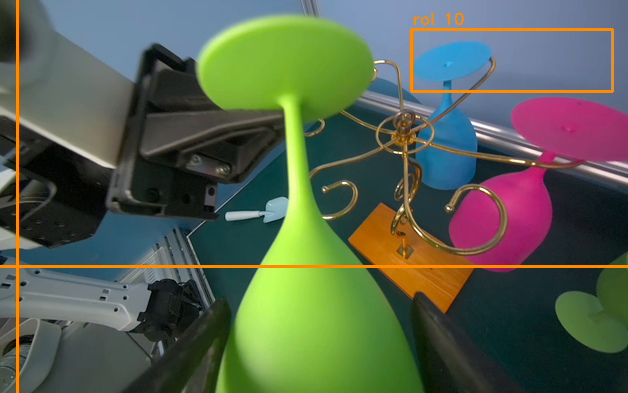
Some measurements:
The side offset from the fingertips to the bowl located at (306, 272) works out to 0.2 centimeters to the left.
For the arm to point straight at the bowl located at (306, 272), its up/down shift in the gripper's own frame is 2.8 centimeters up.
